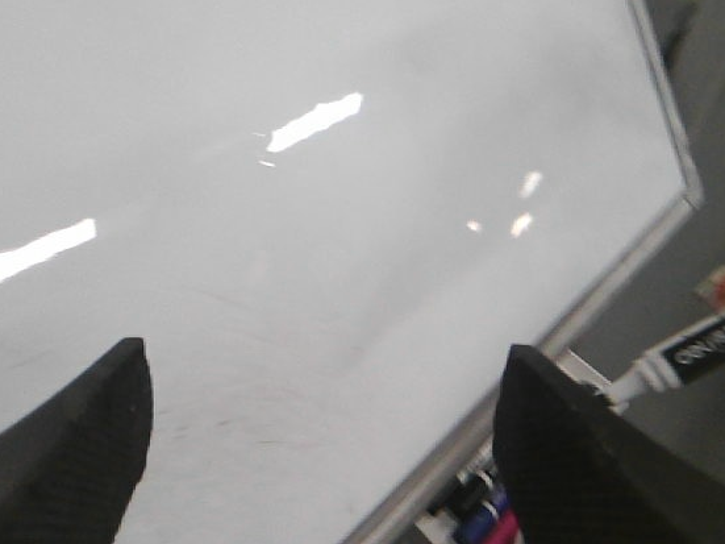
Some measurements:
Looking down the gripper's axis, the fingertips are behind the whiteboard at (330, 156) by 200 millimeters.
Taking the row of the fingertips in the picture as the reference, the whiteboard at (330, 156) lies above it.
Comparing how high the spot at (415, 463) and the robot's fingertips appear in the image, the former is lower.
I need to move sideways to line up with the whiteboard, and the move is 4 millimeters right.
